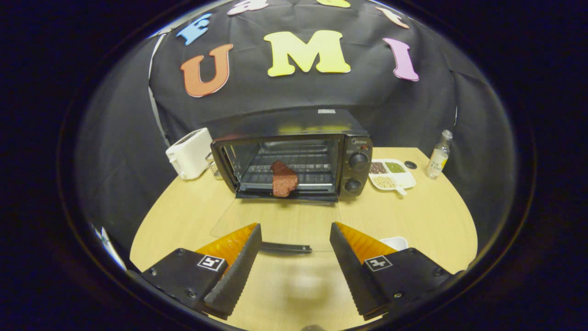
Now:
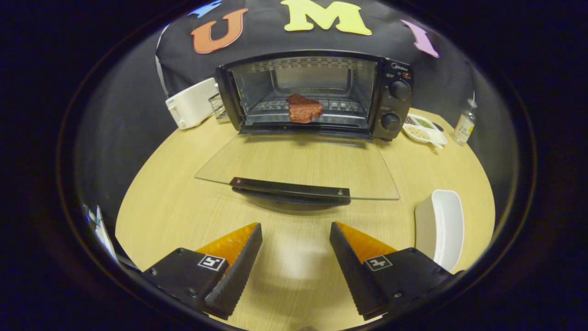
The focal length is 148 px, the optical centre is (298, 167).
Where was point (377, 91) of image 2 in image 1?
[340, 164]
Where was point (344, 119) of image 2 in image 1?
[316, 186]
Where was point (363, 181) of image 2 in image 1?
[328, 235]
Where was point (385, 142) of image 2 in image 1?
[353, 197]
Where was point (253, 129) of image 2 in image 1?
[246, 194]
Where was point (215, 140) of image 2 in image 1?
[215, 195]
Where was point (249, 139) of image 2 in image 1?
[244, 201]
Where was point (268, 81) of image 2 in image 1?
[255, 143]
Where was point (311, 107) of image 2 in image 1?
[289, 180]
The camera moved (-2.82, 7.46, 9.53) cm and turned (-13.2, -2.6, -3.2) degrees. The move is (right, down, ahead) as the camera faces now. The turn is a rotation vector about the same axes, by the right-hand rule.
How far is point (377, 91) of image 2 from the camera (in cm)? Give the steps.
Match in image 1: (340, 164)
Lens distortion: too large to triangulate
Depth ~ 17.9 cm
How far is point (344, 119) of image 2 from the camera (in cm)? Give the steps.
Match in image 1: (316, 186)
Lens distortion: too large to triangulate
Depth ~ 26.1 cm
